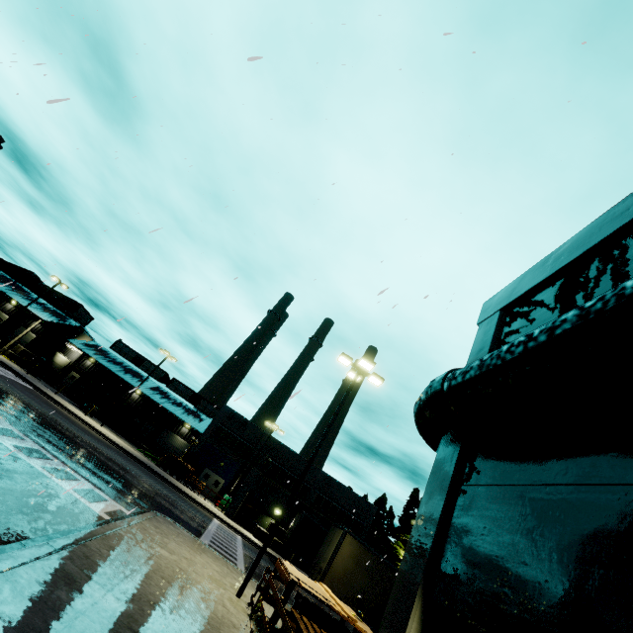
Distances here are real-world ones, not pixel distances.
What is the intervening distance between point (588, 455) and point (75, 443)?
77.3ft

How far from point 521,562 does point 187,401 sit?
55.8 metres

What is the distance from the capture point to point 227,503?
3538 centimetres

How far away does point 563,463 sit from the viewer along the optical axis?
463 centimetres

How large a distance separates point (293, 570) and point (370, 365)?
26.5 ft

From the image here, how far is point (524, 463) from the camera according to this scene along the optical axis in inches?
208

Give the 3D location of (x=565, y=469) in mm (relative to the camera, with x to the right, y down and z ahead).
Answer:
(3574, 2195, 4547)

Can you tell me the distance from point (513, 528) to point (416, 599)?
2.19 metres

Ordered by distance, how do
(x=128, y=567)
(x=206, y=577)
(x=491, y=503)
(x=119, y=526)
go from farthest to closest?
1. (x=206, y=577)
2. (x=119, y=526)
3. (x=128, y=567)
4. (x=491, y=503)

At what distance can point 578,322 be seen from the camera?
4.08 m

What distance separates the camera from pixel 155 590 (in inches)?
289

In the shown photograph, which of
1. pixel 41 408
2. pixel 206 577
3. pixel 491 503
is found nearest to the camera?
pixel 491 503

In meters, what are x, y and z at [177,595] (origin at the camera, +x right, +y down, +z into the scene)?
(-3.44, 6.92, 7.84)

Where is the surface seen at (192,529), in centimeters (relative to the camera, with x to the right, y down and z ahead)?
(-689, 1183, 1756)

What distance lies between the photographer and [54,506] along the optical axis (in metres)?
8.80

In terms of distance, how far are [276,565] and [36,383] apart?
111 feet

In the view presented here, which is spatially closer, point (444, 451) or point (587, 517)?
point (587, 517)

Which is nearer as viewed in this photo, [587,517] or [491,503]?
[587,517]

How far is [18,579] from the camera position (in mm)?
4805

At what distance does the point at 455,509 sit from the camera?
6.19 metres

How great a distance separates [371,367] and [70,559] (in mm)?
11554

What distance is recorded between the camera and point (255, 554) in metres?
24.0

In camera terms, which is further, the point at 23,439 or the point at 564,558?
the point at 23,439
